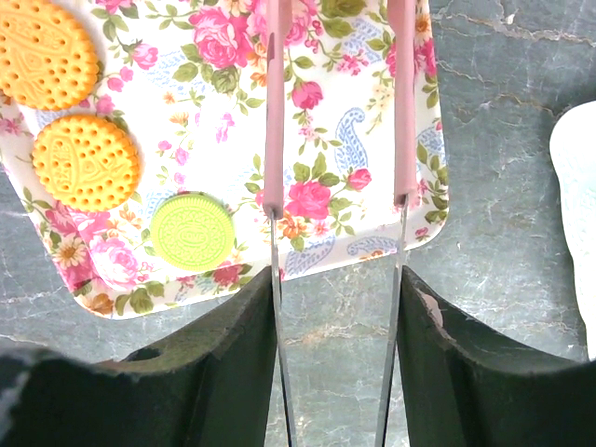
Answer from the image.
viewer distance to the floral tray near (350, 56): 20.3 cm
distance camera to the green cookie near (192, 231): 22.5 cm
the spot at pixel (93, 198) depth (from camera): 21.3 cm
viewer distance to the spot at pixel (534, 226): 24.4 cm
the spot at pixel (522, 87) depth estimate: 21.4 cm
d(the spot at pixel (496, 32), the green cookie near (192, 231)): 19.5 cm
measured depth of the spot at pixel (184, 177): 22.2 cm
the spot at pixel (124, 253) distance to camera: 23.7 cm
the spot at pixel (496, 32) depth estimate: 20.4 cm
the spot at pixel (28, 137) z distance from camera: 21.2 cm
